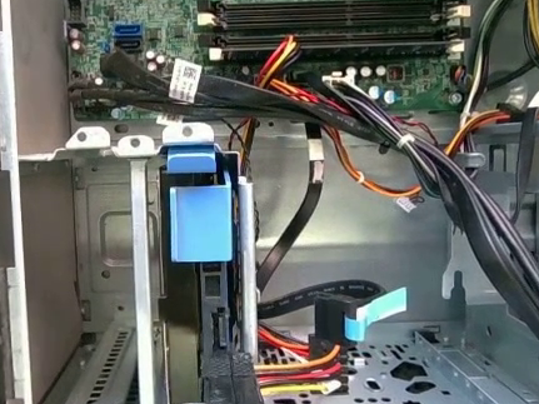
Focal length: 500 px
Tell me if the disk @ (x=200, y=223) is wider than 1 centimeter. yes
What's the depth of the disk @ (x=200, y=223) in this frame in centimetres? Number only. 17.2
